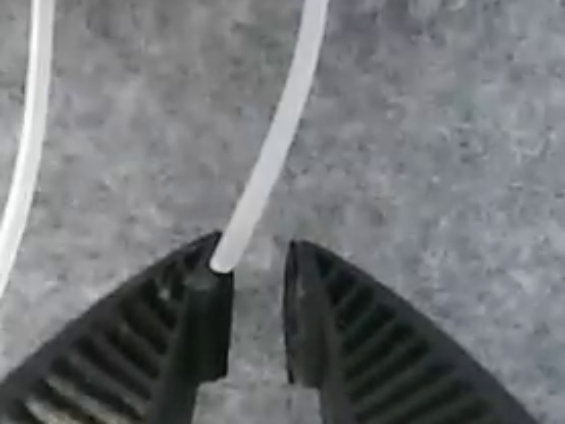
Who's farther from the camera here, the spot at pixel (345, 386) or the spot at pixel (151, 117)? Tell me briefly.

I'd go with the spot at pixel (151, 117).

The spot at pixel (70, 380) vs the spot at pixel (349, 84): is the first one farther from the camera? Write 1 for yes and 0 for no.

0

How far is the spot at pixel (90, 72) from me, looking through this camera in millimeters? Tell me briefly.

The depth is 136 millimeters.

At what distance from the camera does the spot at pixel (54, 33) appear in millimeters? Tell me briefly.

Looks like 137 millimeters.

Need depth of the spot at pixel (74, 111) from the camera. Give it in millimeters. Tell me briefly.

Around 138 millimeters.

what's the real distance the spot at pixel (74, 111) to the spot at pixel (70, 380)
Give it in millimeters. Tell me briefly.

Best guess: 49 millimeters.

